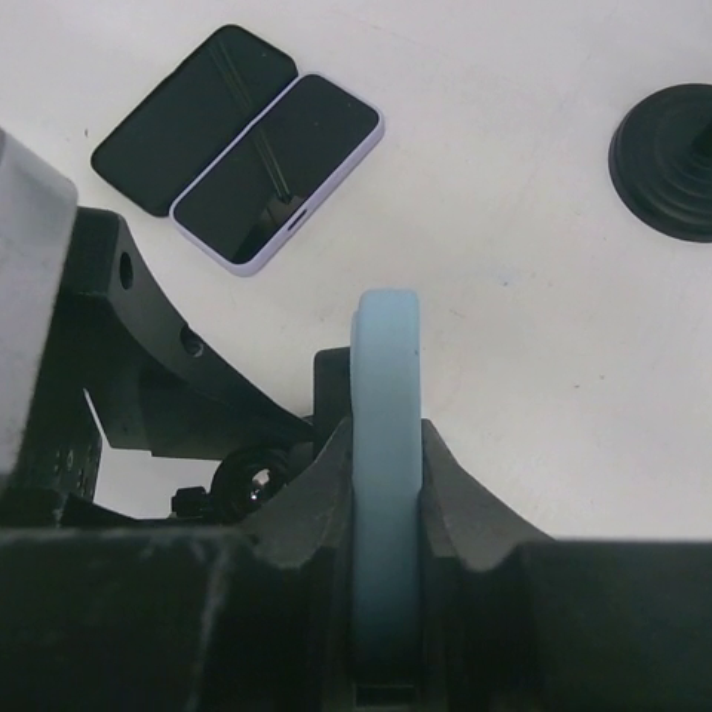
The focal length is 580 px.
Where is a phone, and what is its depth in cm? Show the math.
Location: (389, 445)
Opposite edges: (353, 497), (417, 497)
Apparent size = 417 − 353 = 64 px
True size ≈ 1.1 cm
Distance = focal length × true size ÷ apparent size = 580 × 1.1 ÷ 64 = 10.0 cm
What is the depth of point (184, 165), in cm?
39.0
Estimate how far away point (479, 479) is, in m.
0.334
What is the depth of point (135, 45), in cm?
43.3
